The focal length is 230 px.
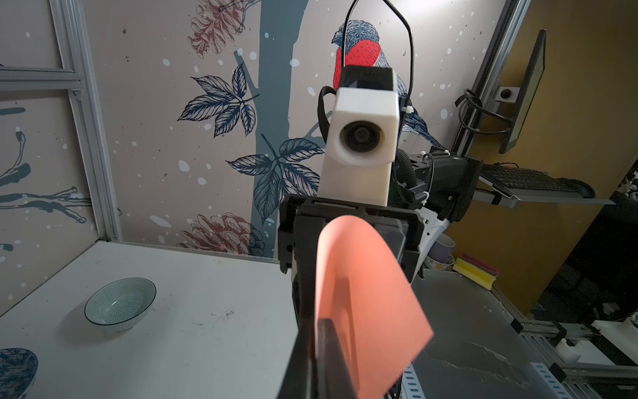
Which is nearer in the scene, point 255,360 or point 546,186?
point 255,360

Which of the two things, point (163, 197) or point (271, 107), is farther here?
point (163, 197)

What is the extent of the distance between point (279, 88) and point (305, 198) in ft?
1.754

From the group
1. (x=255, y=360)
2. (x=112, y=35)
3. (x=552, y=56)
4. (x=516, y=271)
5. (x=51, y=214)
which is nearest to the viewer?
(x=255, y=360)

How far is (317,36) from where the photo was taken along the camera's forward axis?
57.9 centimetres

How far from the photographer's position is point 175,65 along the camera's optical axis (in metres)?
0.583

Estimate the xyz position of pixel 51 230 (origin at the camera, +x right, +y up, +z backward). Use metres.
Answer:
(-0.676, -0.073, -0.601)

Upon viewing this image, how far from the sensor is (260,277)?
2.261 ft

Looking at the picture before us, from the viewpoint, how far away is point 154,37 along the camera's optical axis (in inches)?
21.89

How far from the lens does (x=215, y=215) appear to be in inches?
30.05

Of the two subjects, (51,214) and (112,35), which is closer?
(112,35)

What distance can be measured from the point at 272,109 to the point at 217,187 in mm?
280

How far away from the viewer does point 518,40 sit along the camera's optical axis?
0.640m

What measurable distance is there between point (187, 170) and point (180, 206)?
0.118m

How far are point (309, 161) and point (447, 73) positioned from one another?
0.442 metres

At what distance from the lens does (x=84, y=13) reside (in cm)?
53.1

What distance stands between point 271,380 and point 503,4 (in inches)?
38.09

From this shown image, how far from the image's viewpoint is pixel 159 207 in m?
0.738

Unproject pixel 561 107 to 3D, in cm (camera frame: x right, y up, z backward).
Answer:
(77.3, 27.4, -74.0)

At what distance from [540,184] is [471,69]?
35.0 centimetres

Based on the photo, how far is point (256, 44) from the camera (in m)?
0.576

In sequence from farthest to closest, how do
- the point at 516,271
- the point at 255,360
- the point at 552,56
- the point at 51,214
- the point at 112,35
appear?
the point at 516,271, the point at 552,56, the point at 51,214, the point at 112,35, the point at 255,360

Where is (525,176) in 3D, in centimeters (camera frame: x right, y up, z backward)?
(59.2, 6.1, -66.8)
